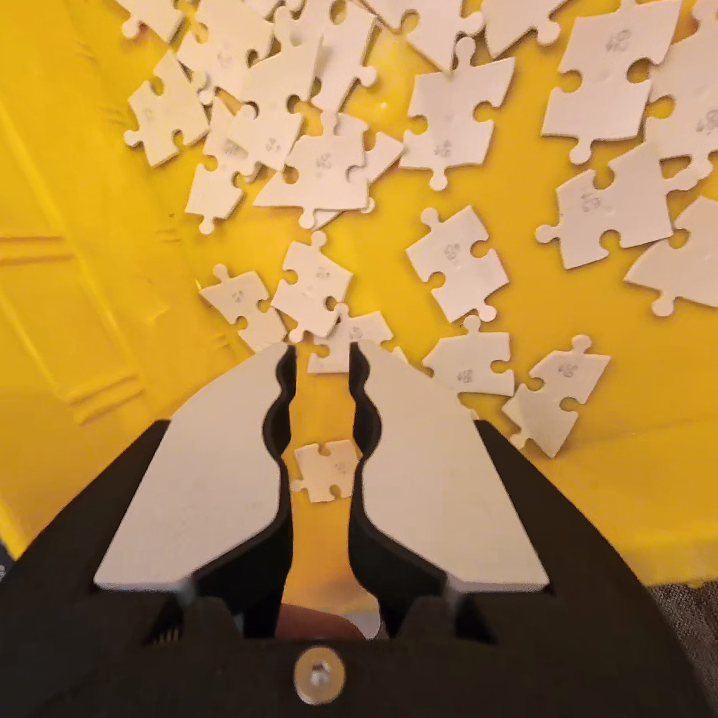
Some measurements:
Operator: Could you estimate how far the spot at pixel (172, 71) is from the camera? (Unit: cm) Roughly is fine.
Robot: 15 cm
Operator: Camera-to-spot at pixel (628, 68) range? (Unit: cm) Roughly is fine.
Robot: 13 cm
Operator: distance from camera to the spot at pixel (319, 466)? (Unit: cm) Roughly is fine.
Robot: 18 cm
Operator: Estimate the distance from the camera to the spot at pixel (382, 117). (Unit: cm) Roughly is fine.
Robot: 14 cm
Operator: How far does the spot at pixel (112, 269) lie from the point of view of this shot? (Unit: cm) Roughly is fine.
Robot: 13 cm
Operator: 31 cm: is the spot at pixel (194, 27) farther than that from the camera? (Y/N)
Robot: N
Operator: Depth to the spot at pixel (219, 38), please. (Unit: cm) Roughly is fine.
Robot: 14 cm
